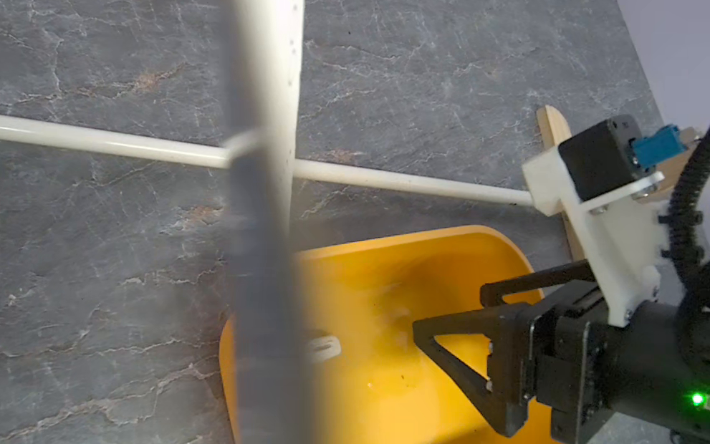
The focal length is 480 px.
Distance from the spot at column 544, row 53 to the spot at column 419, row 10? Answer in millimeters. approx. 186mm
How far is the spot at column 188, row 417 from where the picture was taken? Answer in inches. approx. 10.6in
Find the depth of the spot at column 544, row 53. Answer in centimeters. approx. 65.4cm
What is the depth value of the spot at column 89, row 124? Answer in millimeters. approx. 298mm
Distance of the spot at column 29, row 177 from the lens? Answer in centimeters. approx. 26.3cm
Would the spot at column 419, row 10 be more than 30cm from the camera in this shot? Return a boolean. true
